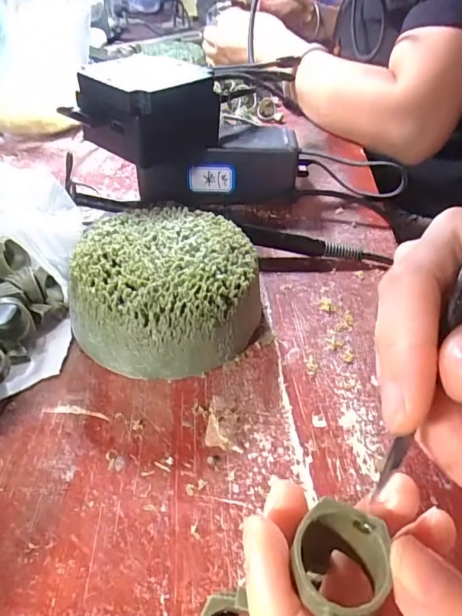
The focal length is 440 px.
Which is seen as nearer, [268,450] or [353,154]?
[268,450]

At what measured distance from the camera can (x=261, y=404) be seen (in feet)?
0.736

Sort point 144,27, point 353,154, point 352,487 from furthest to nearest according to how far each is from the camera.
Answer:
point 144,27
point 353,154
point 352,487

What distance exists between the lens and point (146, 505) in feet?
0.604

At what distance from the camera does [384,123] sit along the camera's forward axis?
451mm

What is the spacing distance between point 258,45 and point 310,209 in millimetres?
233

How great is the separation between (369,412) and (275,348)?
0.061 m

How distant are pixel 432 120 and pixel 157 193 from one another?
28.3cm

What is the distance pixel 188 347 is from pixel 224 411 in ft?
0.120

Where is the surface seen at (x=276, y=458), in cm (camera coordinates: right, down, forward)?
(2.1, 6.9, 20.2)

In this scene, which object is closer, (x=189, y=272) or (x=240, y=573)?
(x=240, y=573)

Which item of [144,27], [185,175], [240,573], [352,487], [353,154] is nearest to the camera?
[240,573]

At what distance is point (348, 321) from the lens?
27.1cm

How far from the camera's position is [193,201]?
368 millimetres

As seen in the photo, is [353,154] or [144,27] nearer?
[353,154]

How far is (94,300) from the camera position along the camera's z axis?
21.8 centimetres

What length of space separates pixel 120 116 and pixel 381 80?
0.292m

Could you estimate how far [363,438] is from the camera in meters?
0.211

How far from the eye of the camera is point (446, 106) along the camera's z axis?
1.413 ft

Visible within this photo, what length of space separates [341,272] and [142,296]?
153mm

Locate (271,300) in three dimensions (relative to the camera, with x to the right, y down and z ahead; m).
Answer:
(0.026, -0.005, 0.286)

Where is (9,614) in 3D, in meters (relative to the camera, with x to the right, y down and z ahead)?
(-0.077, 0.107, 0.155)

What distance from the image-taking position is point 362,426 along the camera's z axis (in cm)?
21.6
